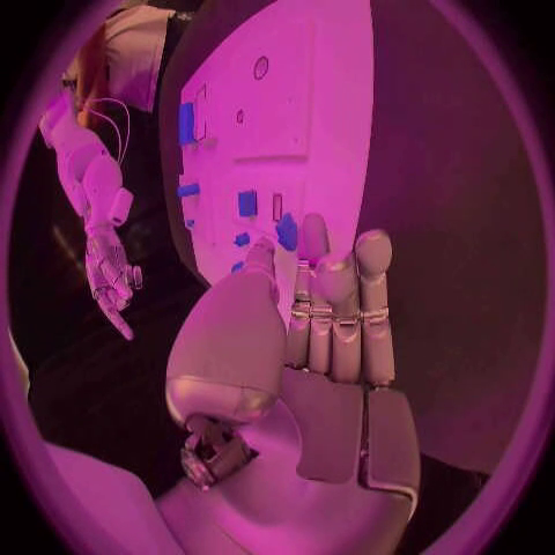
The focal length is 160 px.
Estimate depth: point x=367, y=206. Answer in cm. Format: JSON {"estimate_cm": 11.1}
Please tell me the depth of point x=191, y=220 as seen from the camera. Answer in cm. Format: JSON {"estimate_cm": 29.2}
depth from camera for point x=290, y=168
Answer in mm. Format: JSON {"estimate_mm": 135}
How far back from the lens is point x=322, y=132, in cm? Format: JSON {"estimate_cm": 10.8}
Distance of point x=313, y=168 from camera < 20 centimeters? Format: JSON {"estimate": true}
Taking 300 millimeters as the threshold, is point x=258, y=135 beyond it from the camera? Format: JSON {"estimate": false}
